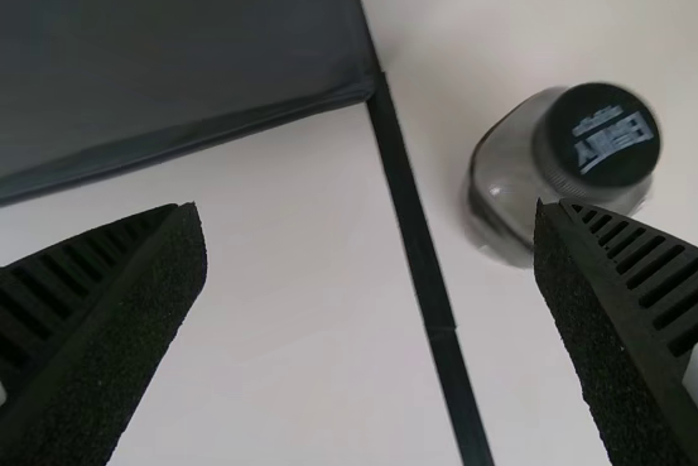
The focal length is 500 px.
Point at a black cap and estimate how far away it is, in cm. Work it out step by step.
Position in the image: (598, 133)
Edges: (560, 96), (642, 179)
Size in pixels = √((642 − 560)² + (179 − 96)²) = 117 px
Actual size ≈ 3.8 cm
Distance from the camera = focal length × actual size ÷ size in pixels = 500 × 3.8 ÷ 117 = 16.2 cm
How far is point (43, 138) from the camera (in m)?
0.263
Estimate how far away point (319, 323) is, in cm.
31.0
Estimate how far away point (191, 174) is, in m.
0.333
